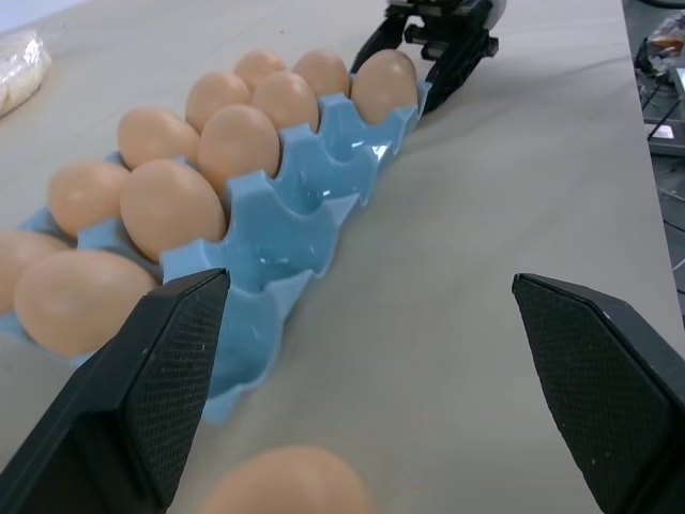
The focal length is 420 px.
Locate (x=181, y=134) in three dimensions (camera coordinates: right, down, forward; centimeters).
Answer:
(-8.8, -6.8, 23.0)

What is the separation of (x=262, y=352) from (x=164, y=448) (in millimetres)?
94

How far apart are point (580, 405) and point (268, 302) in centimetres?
10.5

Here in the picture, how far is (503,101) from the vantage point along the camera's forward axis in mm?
308

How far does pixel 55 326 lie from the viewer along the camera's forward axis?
14.4 centimetres

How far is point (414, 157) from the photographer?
268mm

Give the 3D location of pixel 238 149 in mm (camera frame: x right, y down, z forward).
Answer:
(-51, -54, 208)

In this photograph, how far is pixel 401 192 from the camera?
0.24 m

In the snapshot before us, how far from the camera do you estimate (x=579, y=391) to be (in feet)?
0.25

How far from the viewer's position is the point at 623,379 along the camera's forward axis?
6.4cm

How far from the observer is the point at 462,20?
284mm

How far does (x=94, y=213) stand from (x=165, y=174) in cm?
4.0

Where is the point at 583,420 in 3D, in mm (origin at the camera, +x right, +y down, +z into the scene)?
(43, 29, 74)

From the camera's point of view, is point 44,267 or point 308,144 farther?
point 308,144

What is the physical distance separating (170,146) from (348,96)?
12.1 cm

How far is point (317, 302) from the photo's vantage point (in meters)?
0.19

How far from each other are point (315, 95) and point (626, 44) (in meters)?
0.29

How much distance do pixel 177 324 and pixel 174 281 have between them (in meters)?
0.02

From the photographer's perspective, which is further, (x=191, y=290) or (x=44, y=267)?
(x=44, y=267)

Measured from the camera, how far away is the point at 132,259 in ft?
0.60

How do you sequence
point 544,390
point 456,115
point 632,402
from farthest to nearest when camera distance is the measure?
point 456,115 → point 544,390 → point 632,402

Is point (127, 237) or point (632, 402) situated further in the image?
point (127, 237)

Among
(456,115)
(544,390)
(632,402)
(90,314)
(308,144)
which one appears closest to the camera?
(632,402)
